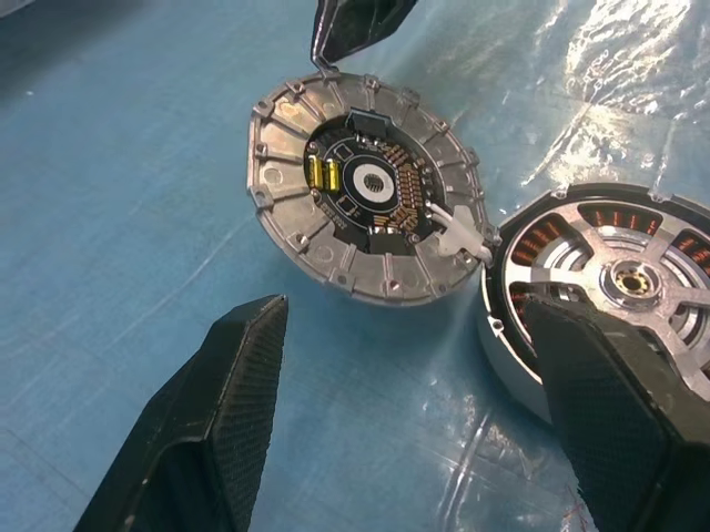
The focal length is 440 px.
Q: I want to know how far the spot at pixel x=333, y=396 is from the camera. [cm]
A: The camera sees the spot at pixel x=333, y=396 at a depth of 17.1 centimetres.
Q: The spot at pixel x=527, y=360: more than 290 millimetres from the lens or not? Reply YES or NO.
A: NO.
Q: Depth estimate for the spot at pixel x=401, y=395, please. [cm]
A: The camera sees the spot at pixel x=401, y=395 at a depth of 16.9 centimetres.
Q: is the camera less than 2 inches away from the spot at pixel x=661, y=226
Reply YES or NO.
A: NO.
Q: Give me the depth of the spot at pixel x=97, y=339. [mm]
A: In camera coordinates, the spot at pixel x=97, y=339 has a depth of 200 millimetres.
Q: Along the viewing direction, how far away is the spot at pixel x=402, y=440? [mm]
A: The spot at pixel x=402, y=440 is at a depth of 161 millimetres.
